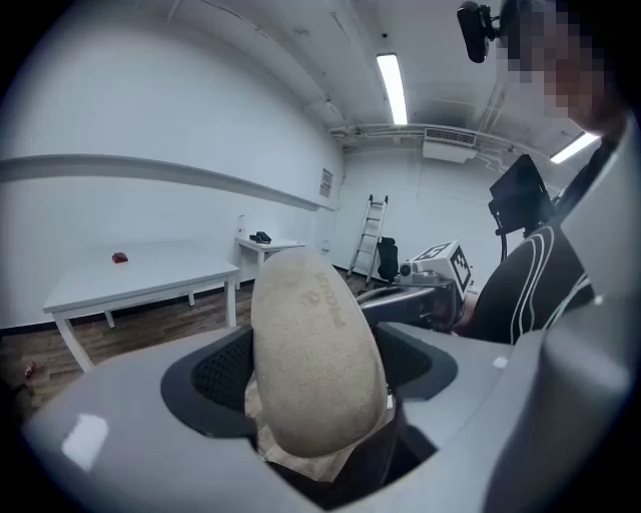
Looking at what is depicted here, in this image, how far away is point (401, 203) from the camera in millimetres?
2784

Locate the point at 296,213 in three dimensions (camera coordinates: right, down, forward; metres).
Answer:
(-0.410, -0.710, 2.510)

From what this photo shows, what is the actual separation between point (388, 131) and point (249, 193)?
2.601m

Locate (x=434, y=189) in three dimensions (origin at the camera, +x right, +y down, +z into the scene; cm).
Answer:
(223.4, -129.7, 244.1)

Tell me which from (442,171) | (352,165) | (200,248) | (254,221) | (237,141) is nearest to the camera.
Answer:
(200,248)

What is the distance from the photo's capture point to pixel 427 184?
249.0 centimetres

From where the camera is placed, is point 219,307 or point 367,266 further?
point 367,266

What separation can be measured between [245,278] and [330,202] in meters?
2.225

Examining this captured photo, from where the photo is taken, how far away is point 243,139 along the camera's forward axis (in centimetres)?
128.6

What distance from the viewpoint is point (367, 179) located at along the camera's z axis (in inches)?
120.63

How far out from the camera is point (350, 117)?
6.901 ft

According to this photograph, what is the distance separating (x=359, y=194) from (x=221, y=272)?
317.1 centimetres

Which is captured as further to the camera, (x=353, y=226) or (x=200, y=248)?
(x=353, y=226)

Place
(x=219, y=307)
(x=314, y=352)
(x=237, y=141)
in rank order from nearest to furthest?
(x=314, y=352) < (x=237, y=141) < (x=219, y=307)

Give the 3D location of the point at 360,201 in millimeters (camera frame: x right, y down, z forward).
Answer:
(866, -1190, 3193)

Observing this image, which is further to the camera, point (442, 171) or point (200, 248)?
point (442, 171)

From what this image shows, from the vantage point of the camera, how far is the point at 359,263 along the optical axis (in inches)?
129.49

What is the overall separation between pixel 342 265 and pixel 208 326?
2823 millimetres

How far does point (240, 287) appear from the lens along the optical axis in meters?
1.904

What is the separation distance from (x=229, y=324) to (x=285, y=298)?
1097mm

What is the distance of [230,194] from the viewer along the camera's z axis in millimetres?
1493

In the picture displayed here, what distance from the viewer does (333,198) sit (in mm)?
3188

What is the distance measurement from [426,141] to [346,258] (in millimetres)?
2803
